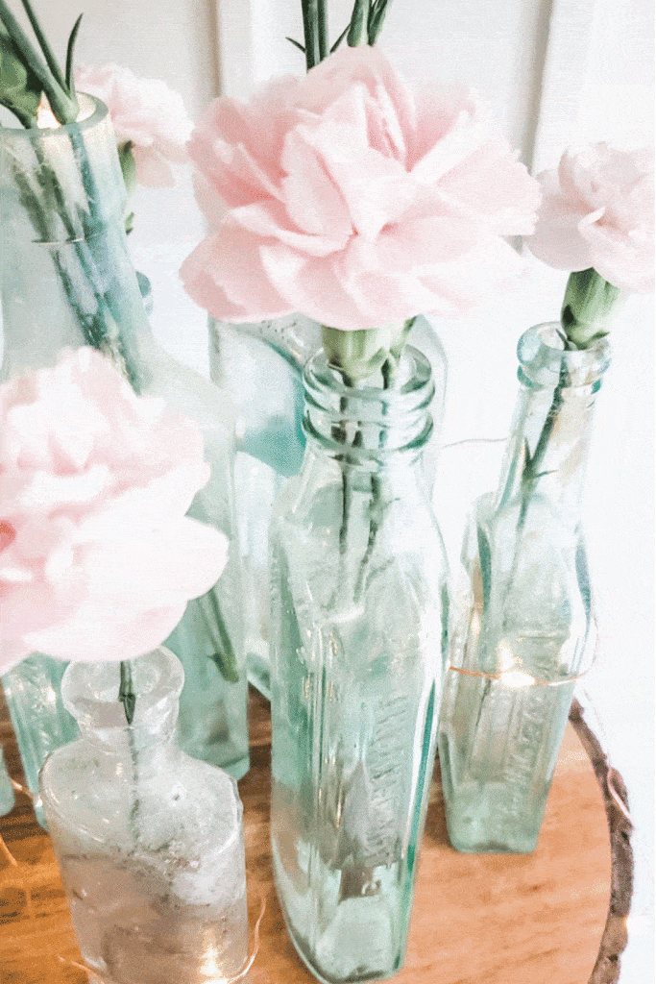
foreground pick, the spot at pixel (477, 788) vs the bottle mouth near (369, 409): The bottle mouth near (369, 409).
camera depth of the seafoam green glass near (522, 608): 35.2 cm.
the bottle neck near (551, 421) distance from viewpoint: 32.5 cm.
